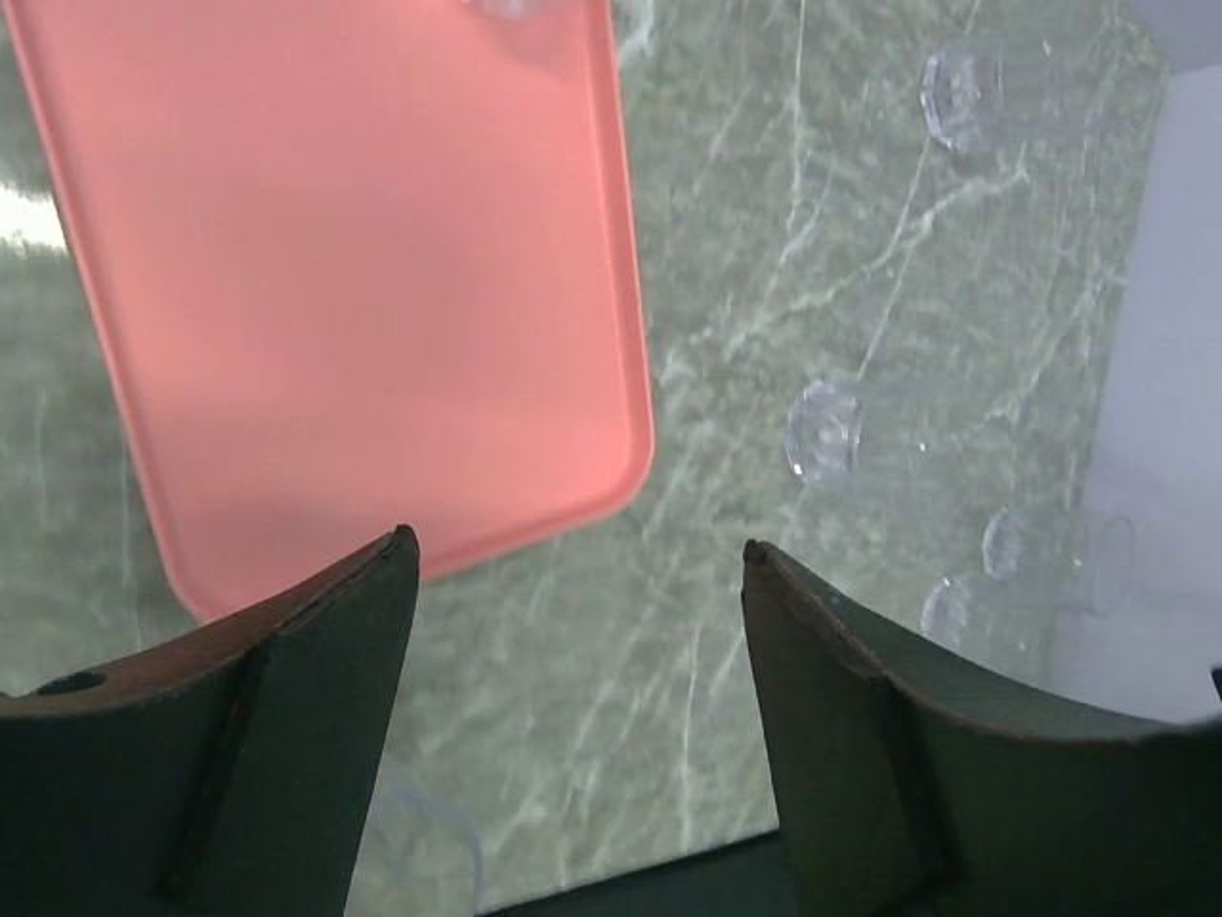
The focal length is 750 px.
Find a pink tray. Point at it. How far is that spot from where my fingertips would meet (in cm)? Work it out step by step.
Where the fingertips would meet: at (578, 552), depth ≈ 14.9 cm
Pink tray: at (350, 211), depth ≈ 28.5 cm
Forward = object depth - fingertip depth = 28.5 - 14.9 = 13.6 cm
Right of the fingertips ≈ -9.3 cm
Down from the fingertips ≈ -11.4 cm
Total distance = sqrt(forward^2 + right^2 + down^2) = sqrt(13.6^2 + (-9.3)^2 + (-11.4)^2) = 20.0 cm
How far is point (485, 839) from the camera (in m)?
0.368
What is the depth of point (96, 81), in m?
0.233
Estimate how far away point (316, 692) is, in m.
0.100
